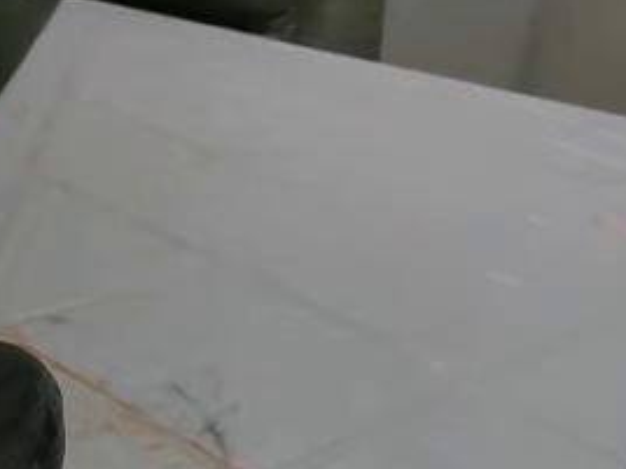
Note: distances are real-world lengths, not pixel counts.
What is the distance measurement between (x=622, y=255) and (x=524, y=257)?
79mm

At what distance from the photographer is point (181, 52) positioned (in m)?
0.786

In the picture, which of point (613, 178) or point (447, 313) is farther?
point (613, 178)

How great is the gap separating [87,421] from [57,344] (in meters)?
0.045

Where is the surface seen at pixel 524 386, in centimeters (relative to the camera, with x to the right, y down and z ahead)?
(8.1, 5.9, 36.1)

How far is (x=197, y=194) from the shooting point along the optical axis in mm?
480

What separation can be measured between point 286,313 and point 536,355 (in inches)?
4.14

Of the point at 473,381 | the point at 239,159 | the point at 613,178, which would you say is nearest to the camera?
the point at 473,381

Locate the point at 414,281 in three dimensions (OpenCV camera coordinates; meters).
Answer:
(0.046, 0.022, 0.436)

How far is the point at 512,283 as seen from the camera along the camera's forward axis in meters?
0.462

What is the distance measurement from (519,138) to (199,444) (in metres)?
0.549

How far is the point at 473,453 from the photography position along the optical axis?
30.8 centimetres

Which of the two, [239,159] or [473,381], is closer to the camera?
[473,381]

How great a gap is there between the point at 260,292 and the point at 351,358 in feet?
0.185

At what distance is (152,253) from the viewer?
400 millimetres

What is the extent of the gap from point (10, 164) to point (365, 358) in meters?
0.216

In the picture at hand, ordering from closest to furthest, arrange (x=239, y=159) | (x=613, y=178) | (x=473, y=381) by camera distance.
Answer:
1. (x=473, y=381)
2. (x=239, y=159)
3. (x=613, y=178)

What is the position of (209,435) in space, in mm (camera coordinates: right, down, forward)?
(-32, 62, 284)

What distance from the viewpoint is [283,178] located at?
53.7cm

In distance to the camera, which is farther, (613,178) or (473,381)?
(613,178)

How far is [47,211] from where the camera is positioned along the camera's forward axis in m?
0.417

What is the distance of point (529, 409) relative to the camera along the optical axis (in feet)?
1.129

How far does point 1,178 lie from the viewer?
0.443m
